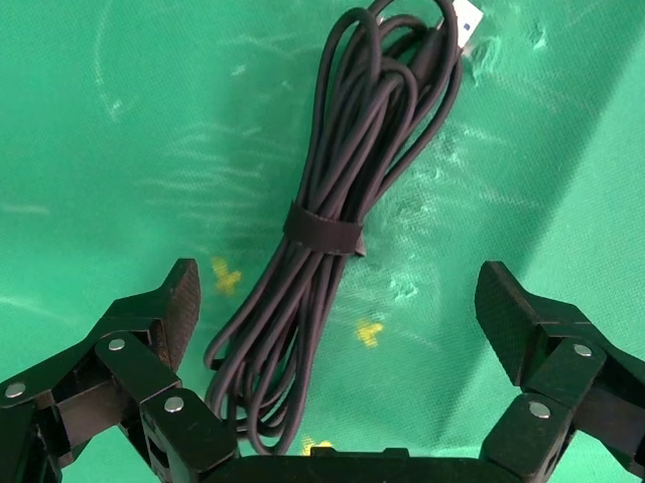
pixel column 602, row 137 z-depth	16.5 cm
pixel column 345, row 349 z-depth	18.3 cm
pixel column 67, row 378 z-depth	9.6 cm
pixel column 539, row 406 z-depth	8.5 cm
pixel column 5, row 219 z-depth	17.1 cm
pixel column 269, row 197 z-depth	17.0 cm
